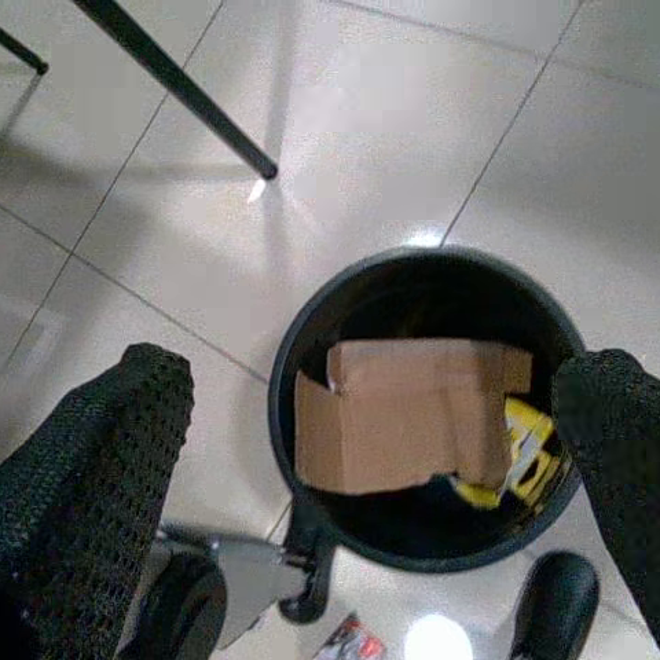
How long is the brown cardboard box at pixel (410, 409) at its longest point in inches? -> 7.9 inches
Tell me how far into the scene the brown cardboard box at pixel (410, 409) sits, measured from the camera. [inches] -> 20.6 inches
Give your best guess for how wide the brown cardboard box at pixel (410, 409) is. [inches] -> 5.3 inches
